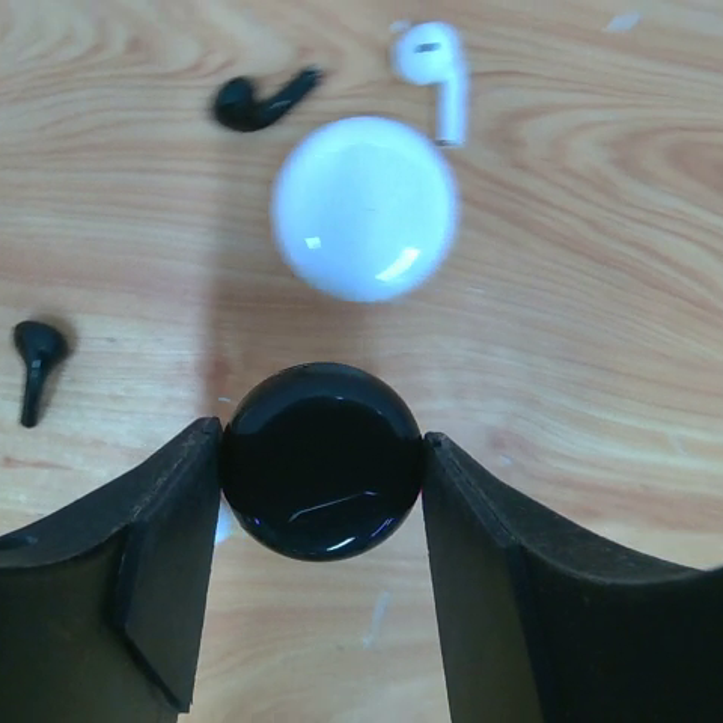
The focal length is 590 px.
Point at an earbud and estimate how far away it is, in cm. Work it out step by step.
Position in the image: (240, 112)
Endpoints: (212, 109), (305, 95)
Apparent size = sqrt((305 - 212)^2 + (109 - 95)^2) = 94 px
True size ≈ 2.6 cm
Depth = focal length * true size / apparent size = 590 * 2.6 / 94 = 16.3 cm
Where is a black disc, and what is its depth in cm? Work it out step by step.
Position in the image: (323, 443)
Endpoints: (223, 461), (420, 461)
Apparent size = 420 - 223 = 197 px
True size ≈ 4.5 cm
Depth = focal length * true size / apparent size = 590 * 4.5 / 197 = 13.5 cm
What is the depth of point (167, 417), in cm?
18.2
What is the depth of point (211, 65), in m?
0.16
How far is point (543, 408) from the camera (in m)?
0.19
